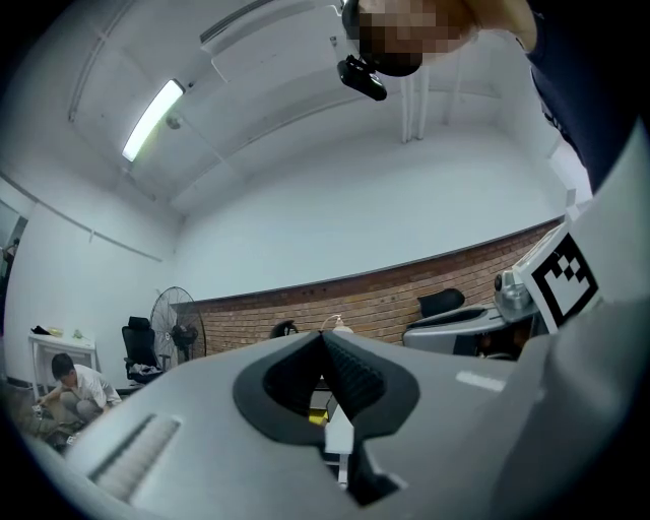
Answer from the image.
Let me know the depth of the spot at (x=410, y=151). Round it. 139 centimetres
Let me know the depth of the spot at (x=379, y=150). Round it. 151 centimetres
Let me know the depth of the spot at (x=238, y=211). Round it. 187 centimetres
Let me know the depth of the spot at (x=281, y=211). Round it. 160 centimetres
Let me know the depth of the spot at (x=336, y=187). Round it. 149 centimetres
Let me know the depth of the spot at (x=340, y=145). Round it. 170 centimetres
